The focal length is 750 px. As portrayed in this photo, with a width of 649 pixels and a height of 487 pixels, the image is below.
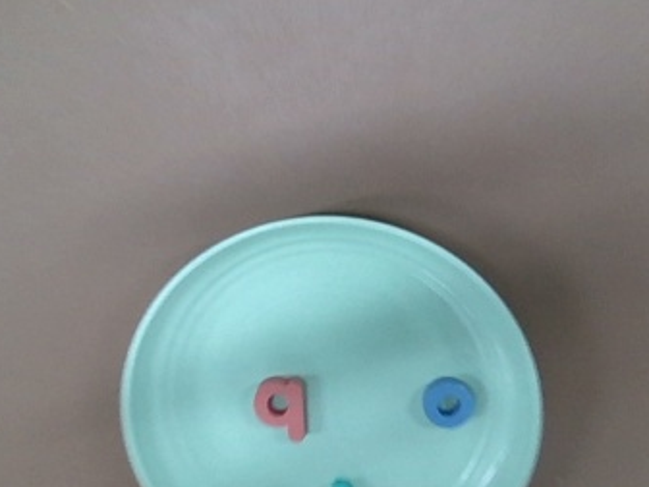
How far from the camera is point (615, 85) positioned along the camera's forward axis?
0.330m

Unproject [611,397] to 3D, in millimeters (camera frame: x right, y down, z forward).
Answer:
(140, 75, 361)

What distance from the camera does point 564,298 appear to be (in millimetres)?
352

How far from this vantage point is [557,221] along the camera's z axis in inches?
13.54

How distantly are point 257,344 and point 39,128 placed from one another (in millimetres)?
142

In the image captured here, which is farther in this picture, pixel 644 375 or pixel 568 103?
pixel 644 375

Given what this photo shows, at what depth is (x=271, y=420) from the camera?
360 mm

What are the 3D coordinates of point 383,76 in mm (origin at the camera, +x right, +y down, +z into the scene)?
(26, -73, 334)

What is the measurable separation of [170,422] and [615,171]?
0.784 ft

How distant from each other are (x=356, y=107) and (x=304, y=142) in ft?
0.092

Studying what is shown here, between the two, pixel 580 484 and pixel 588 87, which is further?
pixel 580 484

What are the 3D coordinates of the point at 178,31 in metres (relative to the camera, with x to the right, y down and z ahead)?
(-0.064, -0.093, 0.334)

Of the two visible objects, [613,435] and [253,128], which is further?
[613,435]

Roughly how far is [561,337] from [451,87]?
129 mm

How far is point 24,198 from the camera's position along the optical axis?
353 mm

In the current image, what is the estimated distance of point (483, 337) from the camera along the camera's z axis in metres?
0.344

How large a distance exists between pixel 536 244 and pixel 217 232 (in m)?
0.148

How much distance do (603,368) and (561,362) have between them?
0.068ft

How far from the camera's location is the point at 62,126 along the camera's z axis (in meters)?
0.345

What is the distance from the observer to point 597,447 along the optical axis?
36.7 centimetres

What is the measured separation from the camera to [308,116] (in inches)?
13.35
